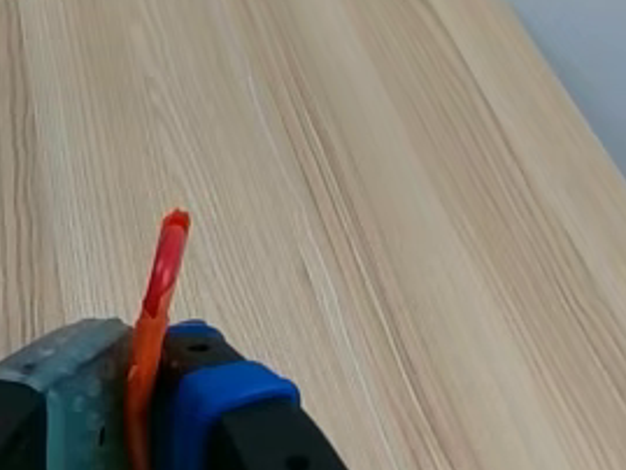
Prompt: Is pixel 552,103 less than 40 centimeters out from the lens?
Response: no

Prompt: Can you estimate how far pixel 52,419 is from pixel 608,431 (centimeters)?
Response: 44.3 centimeters

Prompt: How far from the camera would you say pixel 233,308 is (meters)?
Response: 0.493 meters

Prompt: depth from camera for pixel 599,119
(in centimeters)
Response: 83.5 centimeters

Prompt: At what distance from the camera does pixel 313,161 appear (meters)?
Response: 0.591 meters

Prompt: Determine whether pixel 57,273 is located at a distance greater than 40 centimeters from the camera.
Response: yes

